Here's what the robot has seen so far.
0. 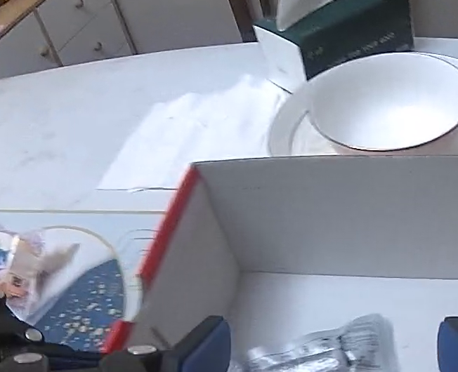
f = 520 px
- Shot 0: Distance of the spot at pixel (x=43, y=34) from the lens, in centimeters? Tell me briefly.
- Its depth is about 118.0 centimeters.
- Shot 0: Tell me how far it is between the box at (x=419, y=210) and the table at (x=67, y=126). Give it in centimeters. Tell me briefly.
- Around 49.6 centimeters, point to point.
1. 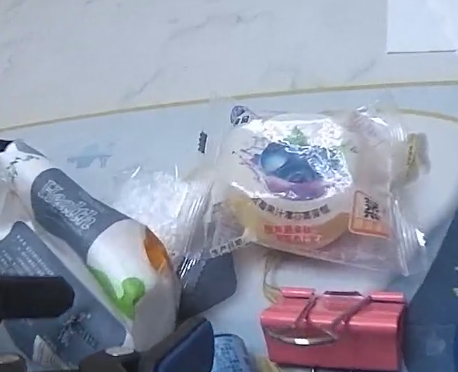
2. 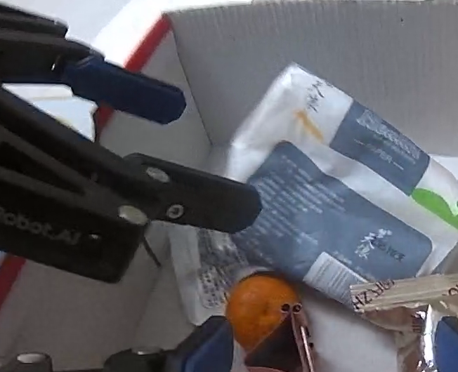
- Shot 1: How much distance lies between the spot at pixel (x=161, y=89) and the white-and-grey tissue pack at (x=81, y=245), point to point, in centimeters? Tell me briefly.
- They're about 17.5 centimeters apart.
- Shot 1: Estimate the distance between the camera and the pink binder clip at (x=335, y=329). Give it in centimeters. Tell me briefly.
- Roughly 17.7 centimeters.
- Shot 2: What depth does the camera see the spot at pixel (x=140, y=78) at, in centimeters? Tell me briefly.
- Around 22.4 centimeters.
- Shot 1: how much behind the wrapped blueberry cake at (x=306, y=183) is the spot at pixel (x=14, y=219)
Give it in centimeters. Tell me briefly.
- The spot at pixel (x=14, y=219) is farther by 3.4 centimeters.
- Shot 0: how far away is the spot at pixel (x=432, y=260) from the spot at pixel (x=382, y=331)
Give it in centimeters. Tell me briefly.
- approx 5.6 centimeters
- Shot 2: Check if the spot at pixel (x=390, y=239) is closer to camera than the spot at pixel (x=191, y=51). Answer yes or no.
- yes
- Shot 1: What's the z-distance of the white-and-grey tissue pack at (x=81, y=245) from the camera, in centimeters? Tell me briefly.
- That's 19.8 centimeters.
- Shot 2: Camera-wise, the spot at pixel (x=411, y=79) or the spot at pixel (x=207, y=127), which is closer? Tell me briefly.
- It looks like the spot at pixel (x=411, y=79) is nearer.
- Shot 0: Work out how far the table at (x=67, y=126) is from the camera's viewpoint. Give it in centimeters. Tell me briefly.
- 65.6 centimeters, roughly.
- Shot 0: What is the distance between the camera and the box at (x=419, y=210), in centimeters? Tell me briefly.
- Estimated at 28.9 centimeters.
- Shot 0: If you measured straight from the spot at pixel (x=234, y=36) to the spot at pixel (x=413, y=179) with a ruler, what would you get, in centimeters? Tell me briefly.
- It's about 119.9 centimeters.
